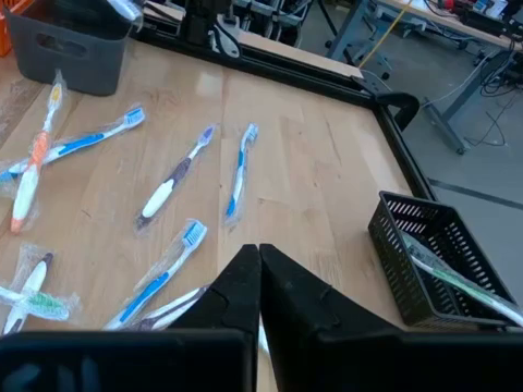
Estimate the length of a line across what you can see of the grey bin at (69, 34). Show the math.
Physical size ≈ 12.9 cm
Opposite edges: (13, 47), (124, 47)
Size in the image = 124 - 13 = 111 px
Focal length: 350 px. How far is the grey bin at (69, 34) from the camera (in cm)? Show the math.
Distance = focal length * physical size / size in the image = 350 * 12.9 / 111 = 40.7 cm
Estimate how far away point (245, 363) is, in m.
0.035
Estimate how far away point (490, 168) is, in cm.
262.0
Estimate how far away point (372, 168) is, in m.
0.542
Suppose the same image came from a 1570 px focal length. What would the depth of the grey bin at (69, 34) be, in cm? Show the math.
Distance = focal length * physical size / size in the image = 1570 * 12.9 / 111 = 182.5 cm
